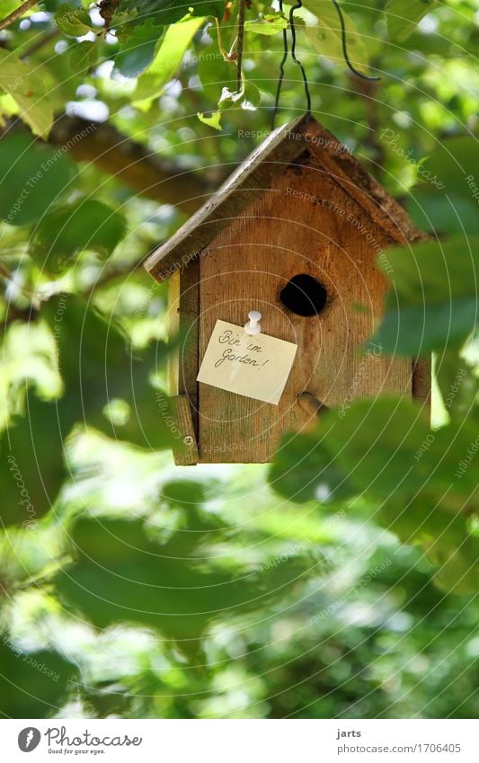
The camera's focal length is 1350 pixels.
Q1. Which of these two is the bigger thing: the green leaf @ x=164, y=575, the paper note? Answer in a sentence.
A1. The green leaf is larger.

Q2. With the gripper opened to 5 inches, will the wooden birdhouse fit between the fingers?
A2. no

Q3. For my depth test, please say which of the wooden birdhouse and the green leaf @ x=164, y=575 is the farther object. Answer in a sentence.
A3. It's the wooden birdhouse.

